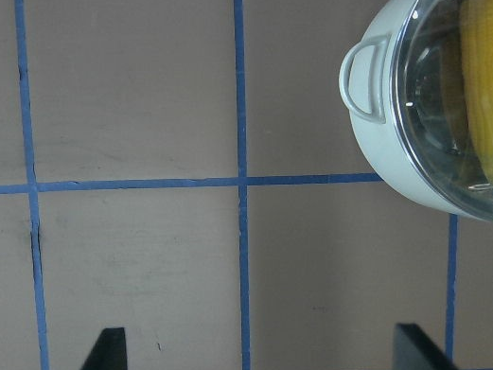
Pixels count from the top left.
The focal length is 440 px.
the pot seen at column 395, row 73 or the corn seen at column 491, row 11 closer to fingers
Answer in JSON.
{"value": "pot"}
